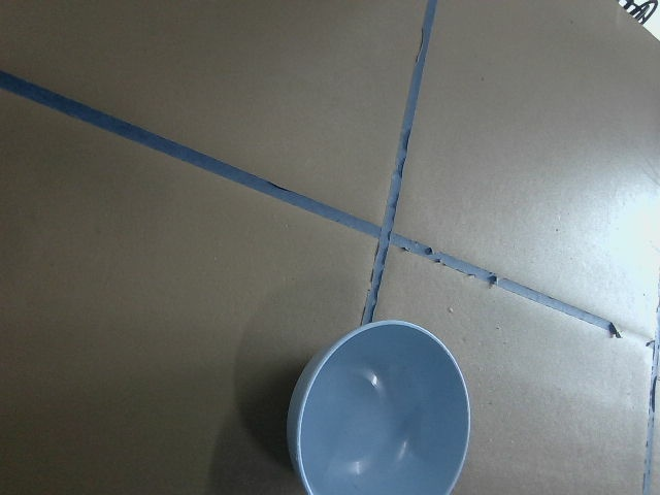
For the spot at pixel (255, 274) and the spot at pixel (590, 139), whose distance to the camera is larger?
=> I think the spot at pixel (590, 139).
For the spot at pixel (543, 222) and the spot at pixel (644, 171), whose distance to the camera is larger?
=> I think the spot at pixel (644, 171).
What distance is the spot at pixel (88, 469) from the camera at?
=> The spot at pixel (88, 469) sits about 270 mm away.
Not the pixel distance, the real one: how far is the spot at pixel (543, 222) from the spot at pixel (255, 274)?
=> Looks like 305 mm.
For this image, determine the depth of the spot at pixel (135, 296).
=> It's 292 mm away.
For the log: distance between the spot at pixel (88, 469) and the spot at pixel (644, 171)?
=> My estimate is 633 mm.
